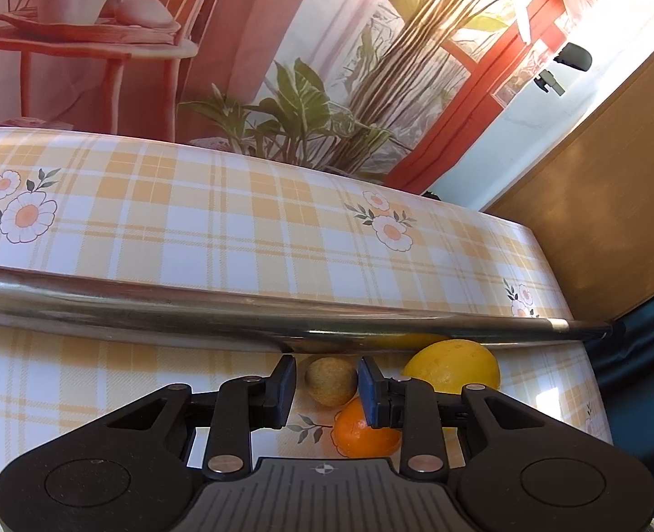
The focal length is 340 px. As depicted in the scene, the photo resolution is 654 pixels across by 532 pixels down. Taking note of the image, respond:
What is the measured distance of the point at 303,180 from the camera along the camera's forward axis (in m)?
0.270

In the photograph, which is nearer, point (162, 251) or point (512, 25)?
point (162, 251)

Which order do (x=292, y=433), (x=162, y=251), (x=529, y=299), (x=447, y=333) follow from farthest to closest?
(x=529, y=299) > (x=447, y=333) > (x=162, y=251) > (x=292, y=433)

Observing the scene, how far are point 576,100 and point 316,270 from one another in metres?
0.838

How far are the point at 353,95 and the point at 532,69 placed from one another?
1.044 ft

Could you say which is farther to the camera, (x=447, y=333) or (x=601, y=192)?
(x=601, y=192)

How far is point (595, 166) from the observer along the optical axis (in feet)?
1.239

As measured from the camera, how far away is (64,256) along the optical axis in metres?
0.142

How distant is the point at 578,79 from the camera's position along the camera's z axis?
0.561 meters

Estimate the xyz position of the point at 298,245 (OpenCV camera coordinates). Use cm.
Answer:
(-1.9, -1.4, 22.4)

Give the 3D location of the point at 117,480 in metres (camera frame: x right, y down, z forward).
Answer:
(-0.040, 0.040, 0.046)

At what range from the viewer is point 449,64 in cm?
43.1

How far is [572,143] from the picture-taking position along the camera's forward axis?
0.389 meters

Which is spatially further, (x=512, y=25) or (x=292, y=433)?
(x=512, y=25)

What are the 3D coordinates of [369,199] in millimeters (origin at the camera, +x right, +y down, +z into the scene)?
(38, -59, 296)

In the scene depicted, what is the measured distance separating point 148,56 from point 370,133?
37.9 cm

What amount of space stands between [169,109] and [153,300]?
45.8 centimetres

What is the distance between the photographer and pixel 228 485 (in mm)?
51

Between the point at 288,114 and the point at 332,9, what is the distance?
19.1 centimetres

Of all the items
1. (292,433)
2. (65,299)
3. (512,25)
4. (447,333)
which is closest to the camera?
(65,299)

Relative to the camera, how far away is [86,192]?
0.552ft

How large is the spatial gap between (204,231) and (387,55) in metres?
0.407

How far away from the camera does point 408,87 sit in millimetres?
474
